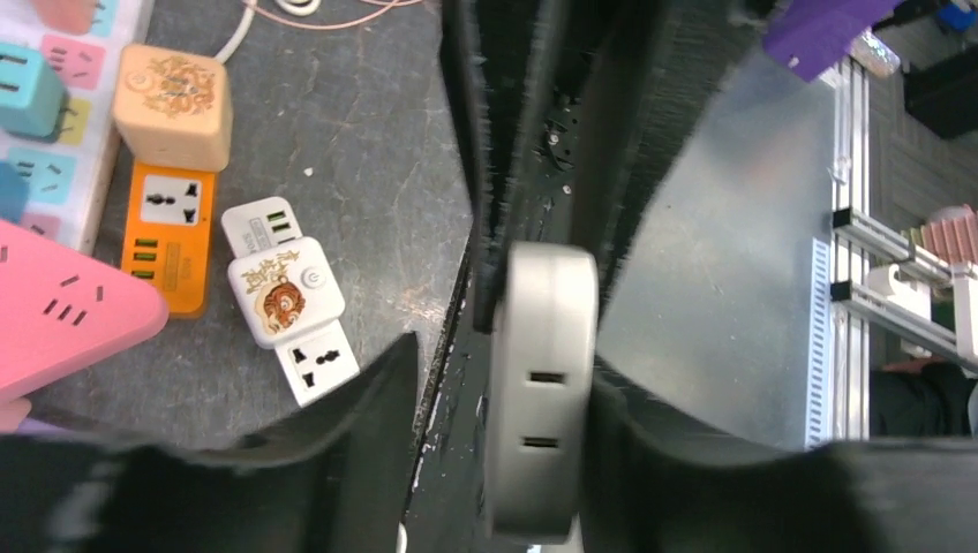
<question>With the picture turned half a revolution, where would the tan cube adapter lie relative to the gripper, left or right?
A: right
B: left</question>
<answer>A</answer>
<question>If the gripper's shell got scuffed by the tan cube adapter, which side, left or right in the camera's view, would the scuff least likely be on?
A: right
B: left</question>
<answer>A</answer>
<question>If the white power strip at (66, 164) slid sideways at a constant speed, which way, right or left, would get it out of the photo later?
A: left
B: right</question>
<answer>B</answer>
